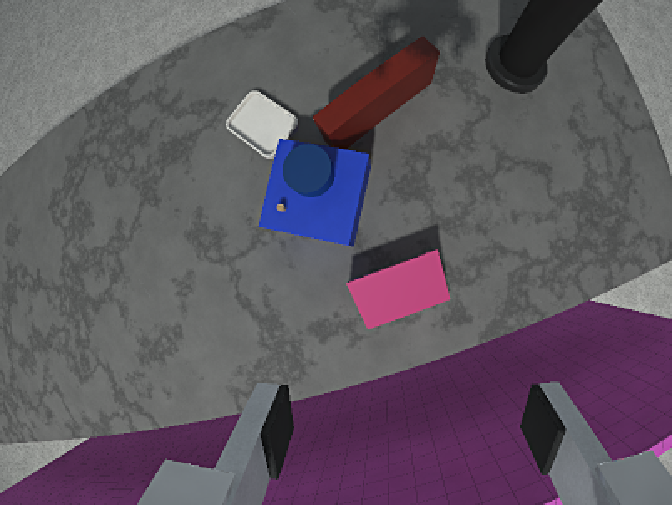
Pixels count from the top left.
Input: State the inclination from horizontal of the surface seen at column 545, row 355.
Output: 90 deg
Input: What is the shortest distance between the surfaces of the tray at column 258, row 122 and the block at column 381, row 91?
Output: 4.0 centimetres
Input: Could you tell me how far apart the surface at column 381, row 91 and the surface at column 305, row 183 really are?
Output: 13.2 centimetres
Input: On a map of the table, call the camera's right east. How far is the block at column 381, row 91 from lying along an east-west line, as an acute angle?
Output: 40 deg
